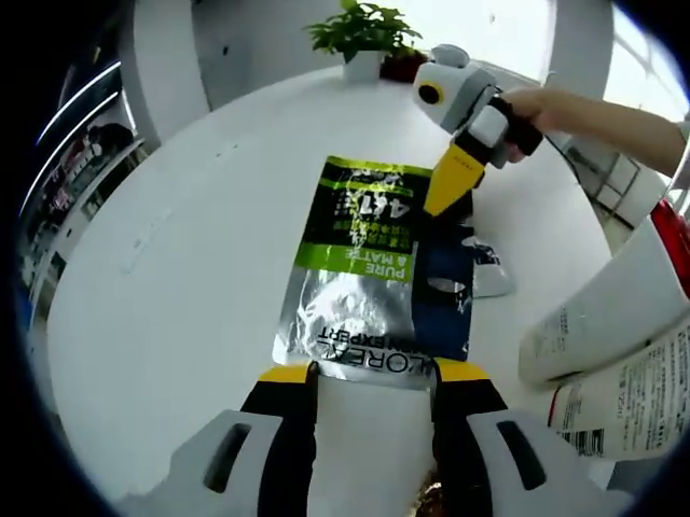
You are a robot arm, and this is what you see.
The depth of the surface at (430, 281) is 15.1cm.
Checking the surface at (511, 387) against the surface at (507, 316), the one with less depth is the surface at (511, 387).
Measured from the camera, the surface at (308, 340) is 13.2cm away.
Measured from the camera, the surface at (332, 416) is 10.6cm away.
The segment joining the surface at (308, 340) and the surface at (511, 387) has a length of 13.3cm.
